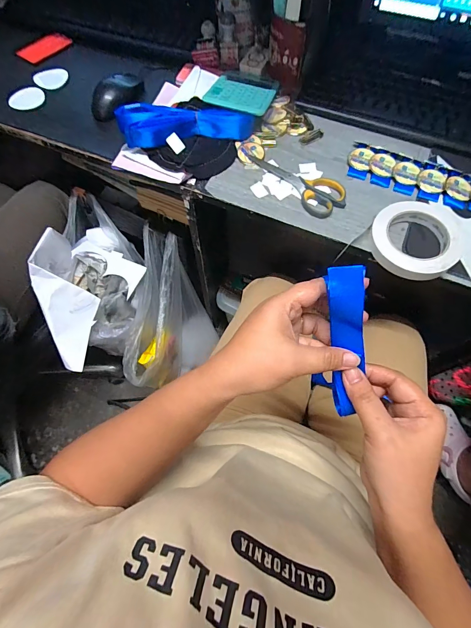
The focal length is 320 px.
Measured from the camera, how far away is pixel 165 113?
501mm

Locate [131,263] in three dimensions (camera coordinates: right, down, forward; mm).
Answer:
(-215, -105, 668)

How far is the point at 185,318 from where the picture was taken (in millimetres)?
786

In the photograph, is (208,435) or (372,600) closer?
(372,600)

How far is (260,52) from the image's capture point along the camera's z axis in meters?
0.601

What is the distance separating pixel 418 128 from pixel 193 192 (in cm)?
37.9

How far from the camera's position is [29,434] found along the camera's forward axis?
960mm

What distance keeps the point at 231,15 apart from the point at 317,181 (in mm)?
367

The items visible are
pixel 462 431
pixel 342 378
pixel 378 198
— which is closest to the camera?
pixel 342 378

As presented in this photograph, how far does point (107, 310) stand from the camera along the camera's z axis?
650 mm

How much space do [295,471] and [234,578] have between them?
0.176m

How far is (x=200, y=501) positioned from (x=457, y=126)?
2.091 feet

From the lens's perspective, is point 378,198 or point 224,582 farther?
point 378,198

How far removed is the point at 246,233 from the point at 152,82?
320mm

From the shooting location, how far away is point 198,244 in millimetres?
613

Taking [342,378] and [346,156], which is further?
[346,156]

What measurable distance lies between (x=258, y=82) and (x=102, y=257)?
0.453 m

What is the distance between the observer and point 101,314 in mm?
646

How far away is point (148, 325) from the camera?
712mm

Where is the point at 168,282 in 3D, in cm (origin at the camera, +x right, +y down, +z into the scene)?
(-13.6, -6.3, 65.7)

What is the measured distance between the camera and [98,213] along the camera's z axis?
681 mm

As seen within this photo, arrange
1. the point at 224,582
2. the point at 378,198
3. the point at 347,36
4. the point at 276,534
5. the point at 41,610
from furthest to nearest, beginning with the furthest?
the point at 347,36, the point at 378,198, the point at 276,534, the point at 224,582, the point at 41,610

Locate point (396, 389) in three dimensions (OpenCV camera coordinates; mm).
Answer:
(133, 63, 268)
